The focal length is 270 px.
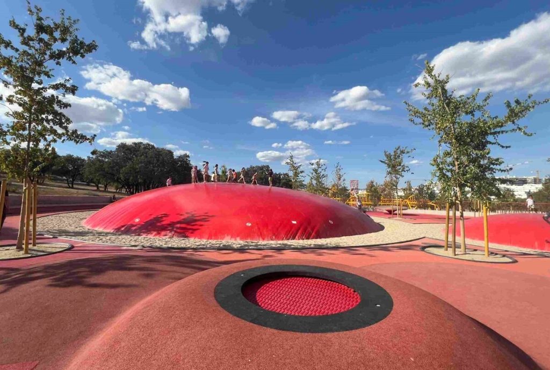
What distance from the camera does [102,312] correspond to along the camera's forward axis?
4156mm

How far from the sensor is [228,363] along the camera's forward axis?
2.36 meters

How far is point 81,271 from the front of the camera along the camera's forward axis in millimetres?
5523

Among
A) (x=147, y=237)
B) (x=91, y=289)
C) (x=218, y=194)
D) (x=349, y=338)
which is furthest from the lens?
(x=218, y=194)

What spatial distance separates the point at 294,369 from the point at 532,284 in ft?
24.3

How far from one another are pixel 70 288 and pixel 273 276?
3.58 m

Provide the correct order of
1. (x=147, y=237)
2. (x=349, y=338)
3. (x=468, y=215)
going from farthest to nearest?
1. (x=468, y=215)
2. (x=147, y=237)
3. (x=349, y=338)

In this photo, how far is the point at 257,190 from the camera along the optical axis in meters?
16.7

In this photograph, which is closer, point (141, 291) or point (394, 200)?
point (141, 291)

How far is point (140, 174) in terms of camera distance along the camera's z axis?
48094mm

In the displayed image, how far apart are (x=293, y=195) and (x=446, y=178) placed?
8.81 metres

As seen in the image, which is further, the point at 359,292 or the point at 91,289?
the point at 91,289

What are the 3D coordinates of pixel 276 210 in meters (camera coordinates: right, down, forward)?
(0.07, 1.35, 14.21)

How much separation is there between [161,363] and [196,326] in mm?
519

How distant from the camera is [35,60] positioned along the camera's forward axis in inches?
345

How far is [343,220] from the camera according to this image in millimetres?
15273

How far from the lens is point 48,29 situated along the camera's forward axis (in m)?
8.85

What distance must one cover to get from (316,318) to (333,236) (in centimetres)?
1089

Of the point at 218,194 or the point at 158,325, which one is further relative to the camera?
the point at 218,194

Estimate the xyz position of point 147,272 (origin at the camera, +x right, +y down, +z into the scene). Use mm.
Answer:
(-2792, 1916, 5934)

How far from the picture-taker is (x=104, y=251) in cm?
920

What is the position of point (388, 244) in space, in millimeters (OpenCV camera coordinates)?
(4929, 2576, 11820)

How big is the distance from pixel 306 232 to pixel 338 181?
101 ft
